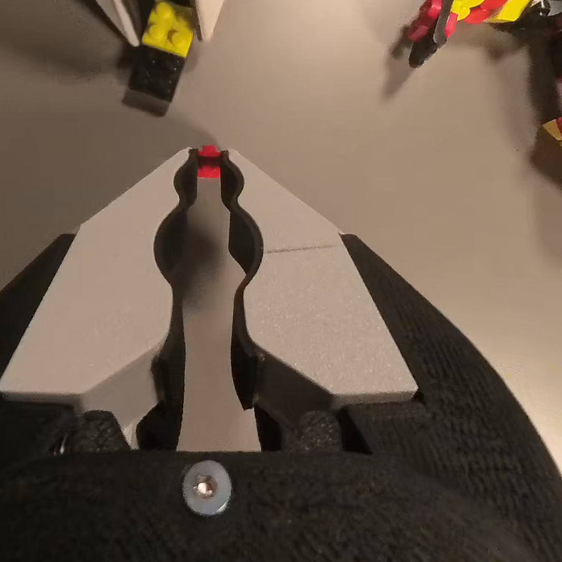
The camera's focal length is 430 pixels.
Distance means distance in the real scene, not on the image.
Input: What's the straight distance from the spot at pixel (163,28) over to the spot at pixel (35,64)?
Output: 4.8 cm
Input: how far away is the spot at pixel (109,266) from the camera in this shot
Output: 8.4 cm
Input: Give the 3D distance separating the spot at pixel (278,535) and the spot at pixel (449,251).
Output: 14.1 cm
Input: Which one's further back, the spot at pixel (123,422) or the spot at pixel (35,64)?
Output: the spot at pixel (35,64)
